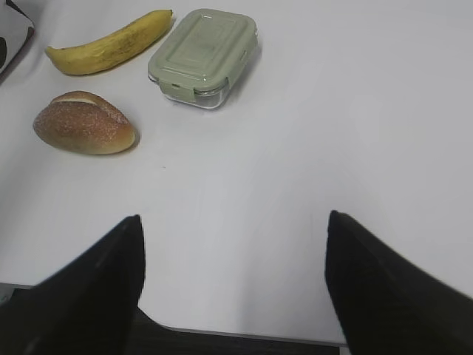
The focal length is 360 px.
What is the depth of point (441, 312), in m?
0.07
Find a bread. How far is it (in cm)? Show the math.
Location: (83, 122)
Endpoints: (79, 153), (94, 95)
Size in pixels = sqrt((94 - 79)^2 + (153 - 95)^2) = 60 px
Real size: about 6.8 cm
Depth = focal length * real size / size in pixels = 360 * 6.8 / 60 = 40.8 cm
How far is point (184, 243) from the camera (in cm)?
35.9
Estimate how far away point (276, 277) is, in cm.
33.3
